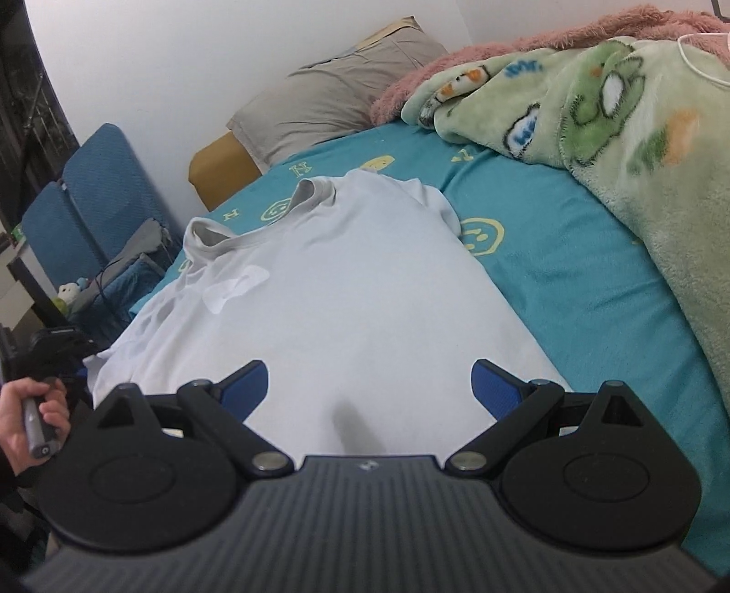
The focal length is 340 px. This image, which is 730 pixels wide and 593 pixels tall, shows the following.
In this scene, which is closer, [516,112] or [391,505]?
[391,505]

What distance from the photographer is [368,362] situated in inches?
8.68

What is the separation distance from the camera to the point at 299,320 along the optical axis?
279 millimetres

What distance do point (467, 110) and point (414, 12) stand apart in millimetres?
799

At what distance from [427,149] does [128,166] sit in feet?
3.674

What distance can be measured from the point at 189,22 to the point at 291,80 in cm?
49.4

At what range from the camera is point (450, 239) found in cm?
28.6

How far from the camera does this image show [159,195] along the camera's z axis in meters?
1.103

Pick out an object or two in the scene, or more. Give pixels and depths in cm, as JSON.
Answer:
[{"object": "white T-shirt", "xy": [329, 292], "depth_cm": 29.6}]

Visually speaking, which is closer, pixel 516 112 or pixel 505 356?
pixel 505 356

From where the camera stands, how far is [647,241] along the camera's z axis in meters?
0.178

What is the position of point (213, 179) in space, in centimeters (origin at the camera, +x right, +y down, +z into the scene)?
(-50.4, -33.2, 96.6)

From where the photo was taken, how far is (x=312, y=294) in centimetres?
30.1

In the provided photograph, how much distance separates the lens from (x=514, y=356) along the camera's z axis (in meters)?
0.186

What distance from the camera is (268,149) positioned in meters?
0.863

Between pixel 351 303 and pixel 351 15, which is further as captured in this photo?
pixel 351 15

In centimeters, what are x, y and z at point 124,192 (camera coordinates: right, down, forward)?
(-94.8, -35.3, 101.9)

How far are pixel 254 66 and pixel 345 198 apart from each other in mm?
867
